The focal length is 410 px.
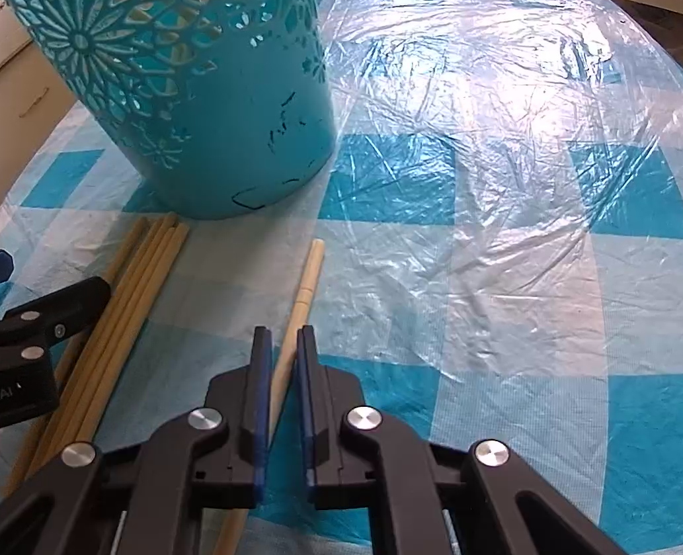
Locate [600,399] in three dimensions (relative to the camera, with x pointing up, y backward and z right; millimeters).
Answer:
(-38, -102, 80)

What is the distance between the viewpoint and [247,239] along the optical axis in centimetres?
16.4

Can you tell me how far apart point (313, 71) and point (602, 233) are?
0.132 m

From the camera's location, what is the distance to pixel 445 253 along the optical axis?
0.144 metres

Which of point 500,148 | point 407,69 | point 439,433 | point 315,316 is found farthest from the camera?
point 407,69

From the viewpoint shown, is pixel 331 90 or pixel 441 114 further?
pixel 331 90

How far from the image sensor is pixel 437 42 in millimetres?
231

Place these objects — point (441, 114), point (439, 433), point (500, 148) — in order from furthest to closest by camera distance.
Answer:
point (441, 114) > point (500, 148) > point (439, 433)

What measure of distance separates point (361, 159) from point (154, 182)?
0.095m

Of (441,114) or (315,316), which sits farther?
(441,114)

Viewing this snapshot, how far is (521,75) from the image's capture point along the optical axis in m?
0.197

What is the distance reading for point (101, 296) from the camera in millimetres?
145

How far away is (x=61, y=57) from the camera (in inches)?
3.90

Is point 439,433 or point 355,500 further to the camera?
point 439,433

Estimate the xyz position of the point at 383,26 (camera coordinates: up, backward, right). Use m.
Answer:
(0.180, -0.254, 0.036)

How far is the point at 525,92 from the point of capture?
0.617 ft

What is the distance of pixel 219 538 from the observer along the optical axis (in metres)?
0.098

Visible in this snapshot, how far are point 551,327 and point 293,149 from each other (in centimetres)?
11.9

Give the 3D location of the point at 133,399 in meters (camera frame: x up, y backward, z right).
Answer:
(-0.046, -0.130, -0.074)

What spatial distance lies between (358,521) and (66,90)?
1443 millimetres

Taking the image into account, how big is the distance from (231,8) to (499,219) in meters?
0.121

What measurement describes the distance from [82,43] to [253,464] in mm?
128

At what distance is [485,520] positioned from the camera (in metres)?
0.061
